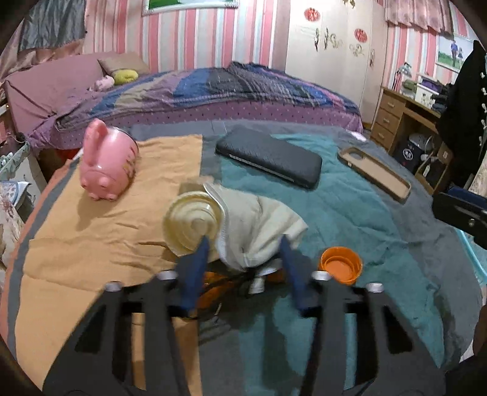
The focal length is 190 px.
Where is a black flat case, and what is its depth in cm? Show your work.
Pixel: (270, 157)
Edge pixels: (222, 136), (320, 175)
Size in pixels = sqrt((320 - 222)**2 + (175 - 136)**2) = 105 px
Physical size ~ 15.4 cm
Distance = focal length * physical size / size in pixels = 190 * 15.4 / 105 = 27.9 cm
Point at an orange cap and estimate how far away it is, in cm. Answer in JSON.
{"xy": [340, 265], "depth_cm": 14.6}
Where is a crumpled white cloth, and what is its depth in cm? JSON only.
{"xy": [259, 219], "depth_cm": 13.9}
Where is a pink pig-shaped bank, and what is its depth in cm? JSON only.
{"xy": [106, 161], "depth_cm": 16.6}
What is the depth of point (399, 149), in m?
1.460
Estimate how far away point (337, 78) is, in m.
1.827
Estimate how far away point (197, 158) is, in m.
0.256
